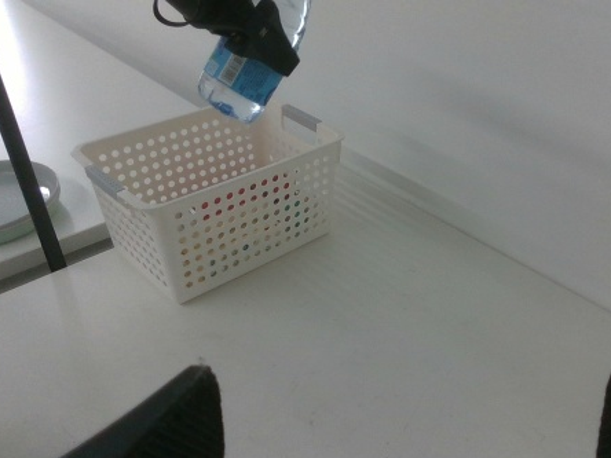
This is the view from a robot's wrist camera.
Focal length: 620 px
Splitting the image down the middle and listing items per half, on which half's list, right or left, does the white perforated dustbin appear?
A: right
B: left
B
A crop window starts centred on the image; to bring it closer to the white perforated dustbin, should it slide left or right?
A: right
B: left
B
